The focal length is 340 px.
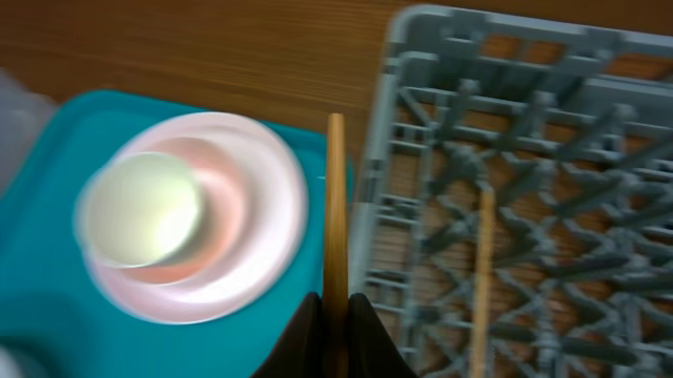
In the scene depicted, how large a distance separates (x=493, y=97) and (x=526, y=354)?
221 mm

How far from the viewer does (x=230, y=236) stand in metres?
0.261

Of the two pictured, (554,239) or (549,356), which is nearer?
(549,356)

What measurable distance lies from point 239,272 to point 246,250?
0.019 meters

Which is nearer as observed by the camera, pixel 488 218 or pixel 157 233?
pixel 157 233

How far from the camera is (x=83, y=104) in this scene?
344 millimetres

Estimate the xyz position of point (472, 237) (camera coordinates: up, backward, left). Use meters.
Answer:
(-0.042, -0.281, -0.115)

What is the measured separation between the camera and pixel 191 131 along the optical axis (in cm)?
32.2

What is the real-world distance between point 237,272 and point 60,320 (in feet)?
0.501

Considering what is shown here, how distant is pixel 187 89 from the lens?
36.3 centimetres

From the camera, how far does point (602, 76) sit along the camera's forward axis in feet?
0.885

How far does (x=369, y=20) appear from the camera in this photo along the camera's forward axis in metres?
0.386

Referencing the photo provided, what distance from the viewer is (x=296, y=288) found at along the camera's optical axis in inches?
11.16

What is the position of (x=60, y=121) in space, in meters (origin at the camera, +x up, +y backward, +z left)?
(0.066, -0.335, 0.271)

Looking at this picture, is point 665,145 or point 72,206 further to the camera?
point 72,206

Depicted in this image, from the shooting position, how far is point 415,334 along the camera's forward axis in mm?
255

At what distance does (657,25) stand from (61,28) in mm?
672

